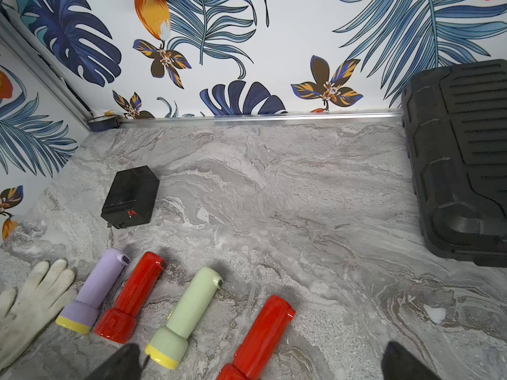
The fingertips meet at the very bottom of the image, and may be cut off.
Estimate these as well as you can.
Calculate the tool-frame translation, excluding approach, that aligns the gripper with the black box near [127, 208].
left by 24.0 cm, down by 9.3 cm

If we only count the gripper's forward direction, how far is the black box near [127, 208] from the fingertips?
33.0 cm

